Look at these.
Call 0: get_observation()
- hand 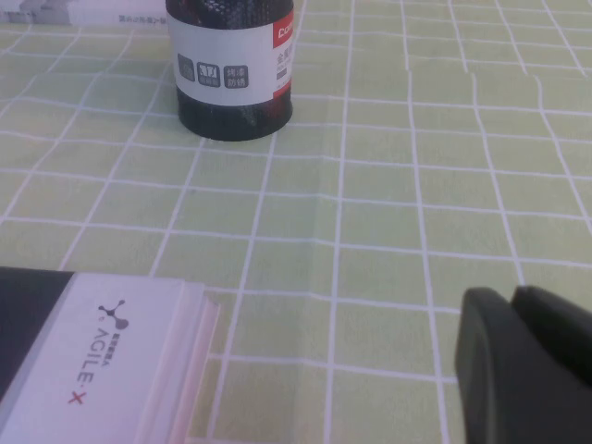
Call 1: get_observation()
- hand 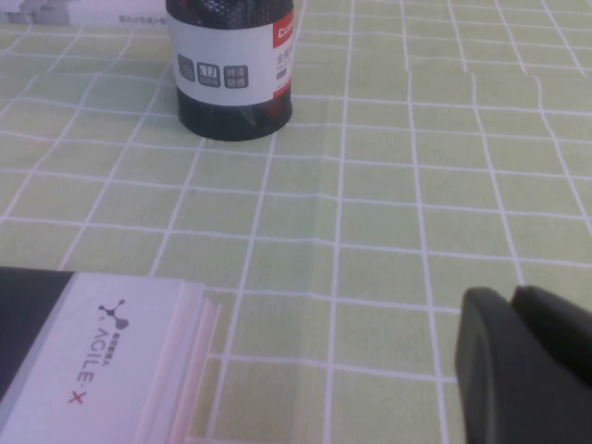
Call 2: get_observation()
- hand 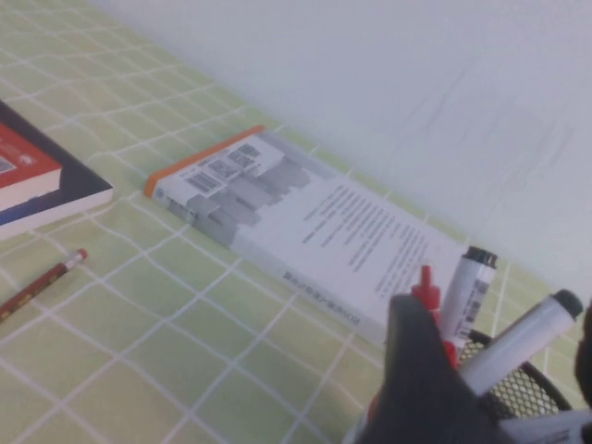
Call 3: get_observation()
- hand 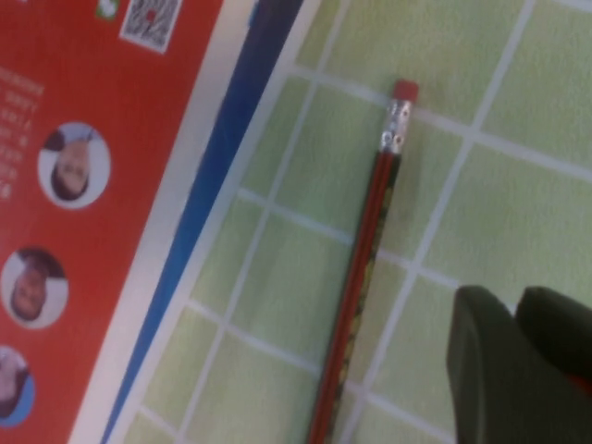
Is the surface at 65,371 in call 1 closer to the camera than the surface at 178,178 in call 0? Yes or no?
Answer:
yes
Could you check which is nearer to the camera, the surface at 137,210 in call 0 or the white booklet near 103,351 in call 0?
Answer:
the white booklet near 103,351 in call 0
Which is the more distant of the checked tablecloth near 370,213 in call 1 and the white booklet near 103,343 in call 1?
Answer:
the checked tablecloth
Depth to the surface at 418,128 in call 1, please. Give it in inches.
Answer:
15.5 inches
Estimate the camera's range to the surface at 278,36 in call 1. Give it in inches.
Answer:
13.5 inches
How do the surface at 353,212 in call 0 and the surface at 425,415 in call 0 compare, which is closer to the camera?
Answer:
the surface at 425,415 in call 0
